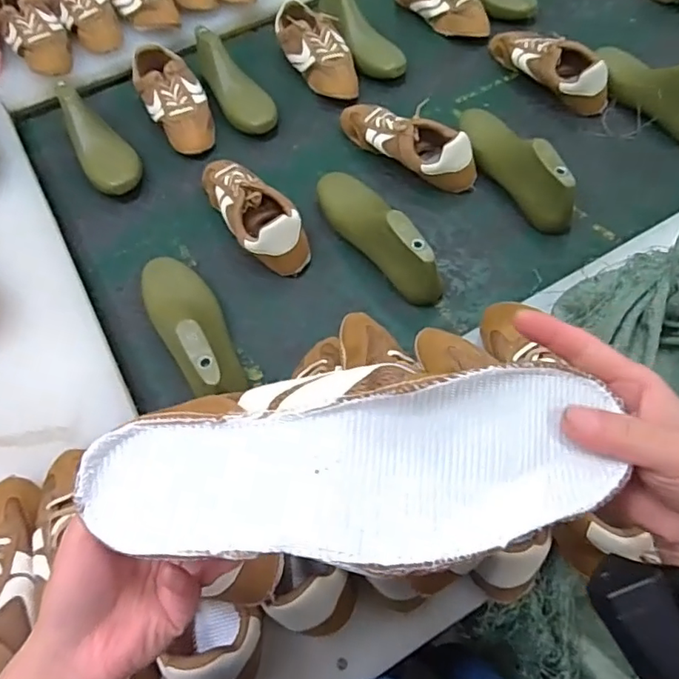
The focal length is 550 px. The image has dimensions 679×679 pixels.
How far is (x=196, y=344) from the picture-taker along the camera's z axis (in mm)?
630

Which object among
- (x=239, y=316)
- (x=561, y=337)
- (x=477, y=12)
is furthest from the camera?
(x=477, y=12)

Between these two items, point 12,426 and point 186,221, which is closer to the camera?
point 12,426

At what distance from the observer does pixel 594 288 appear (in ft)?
2.01

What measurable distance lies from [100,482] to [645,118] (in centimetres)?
97.6

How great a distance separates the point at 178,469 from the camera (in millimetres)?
265

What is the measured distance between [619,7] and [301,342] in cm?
99.7

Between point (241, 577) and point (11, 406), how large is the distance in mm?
428

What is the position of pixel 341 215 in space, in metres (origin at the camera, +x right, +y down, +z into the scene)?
(0.003, -0.182, 0.807)

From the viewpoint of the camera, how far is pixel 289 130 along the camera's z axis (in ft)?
3.20

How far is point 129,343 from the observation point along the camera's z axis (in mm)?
754

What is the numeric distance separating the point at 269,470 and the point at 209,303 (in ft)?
1.70

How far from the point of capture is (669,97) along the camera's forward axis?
33.69 inches

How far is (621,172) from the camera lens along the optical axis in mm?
881

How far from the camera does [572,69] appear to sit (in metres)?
0.94

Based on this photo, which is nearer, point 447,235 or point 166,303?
point 166,303

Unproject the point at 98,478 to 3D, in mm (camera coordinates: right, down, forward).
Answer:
(-119, 69, 272)

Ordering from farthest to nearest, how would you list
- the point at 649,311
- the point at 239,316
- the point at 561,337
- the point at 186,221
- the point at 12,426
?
the point at 186,221 → the point at 239,316 → the point at 12,426 → the point at 649,311 → the point at 561,337

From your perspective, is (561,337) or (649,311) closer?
(561,337)

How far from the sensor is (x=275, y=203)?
0.80 meters

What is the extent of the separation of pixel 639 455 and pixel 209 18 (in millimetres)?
1156

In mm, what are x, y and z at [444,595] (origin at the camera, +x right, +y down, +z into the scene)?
(97, 235, 502)

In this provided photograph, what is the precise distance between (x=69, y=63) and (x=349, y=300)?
2.451 feet
